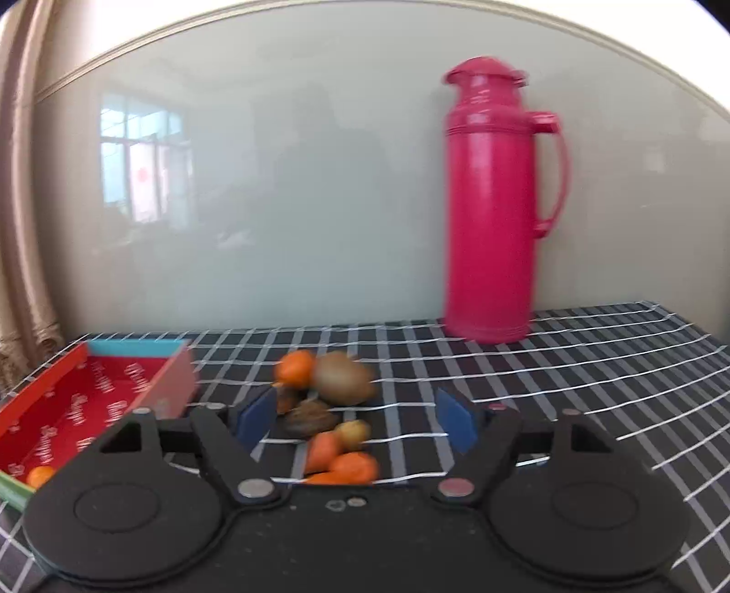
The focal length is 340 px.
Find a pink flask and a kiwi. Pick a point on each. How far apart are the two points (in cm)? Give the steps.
Pink flask: at (491, 205), depth ≈ 38.2 cm
Kiwi: at (344, 382), depth ≈ 30.8 cm
Offset across the image ≈ 26.5 cm
Depth offset = 38.2 - 30.8 = 7.4 cm
Straight-line distance = √(offset across the image² + depth offset²) = √(26.5² + 7.4²) = 27.5 cm
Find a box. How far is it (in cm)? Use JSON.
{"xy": [172, 378], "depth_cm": 29.4}
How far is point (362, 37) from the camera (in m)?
0.40
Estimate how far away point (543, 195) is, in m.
0.48
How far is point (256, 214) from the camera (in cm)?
49.4
